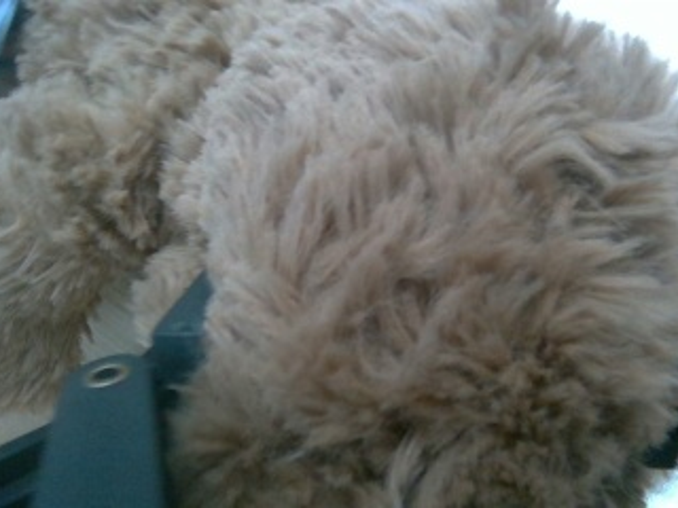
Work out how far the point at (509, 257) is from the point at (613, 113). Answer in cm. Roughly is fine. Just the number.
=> 3
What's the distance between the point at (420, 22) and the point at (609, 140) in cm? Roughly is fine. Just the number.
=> 4
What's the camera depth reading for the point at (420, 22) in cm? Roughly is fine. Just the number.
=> 8
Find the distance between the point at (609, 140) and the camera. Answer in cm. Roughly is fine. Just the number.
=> 7
